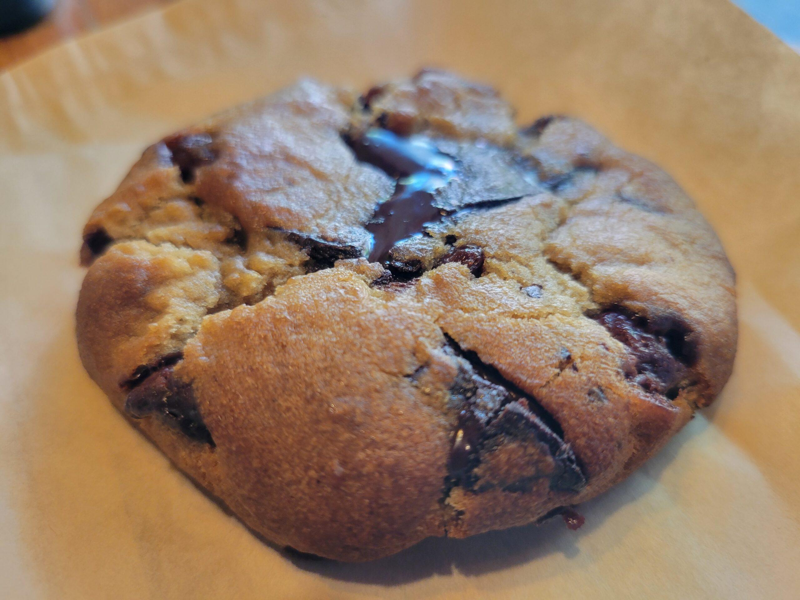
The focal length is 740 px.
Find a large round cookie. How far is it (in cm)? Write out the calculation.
Pixel: (399, 311)
Edges: (82, 302), (735, 321)
Apparent span = sqrt((735 - 82)^2 + (321 - 302)^2) = 653 px
Physical span: about 9.8 cm
Distance = focal length * physical span / apparent span = 740 * 9.8 / 653 = 11.1 cm
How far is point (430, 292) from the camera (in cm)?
10.7
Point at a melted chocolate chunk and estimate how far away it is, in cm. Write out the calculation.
Pixel: (502, 420)
Edges: (447, 338), (583, 486)
Apparent span = sqrt((583 - 447)^2 + (486 - 338)^2) = 201 px
Physical span: about 2.7 cm
Distance = focal length * physical span / apparent span = 740 * 2.7 / 201 = 9.9 cm
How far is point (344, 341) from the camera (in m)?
0.101
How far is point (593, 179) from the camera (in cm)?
13.3
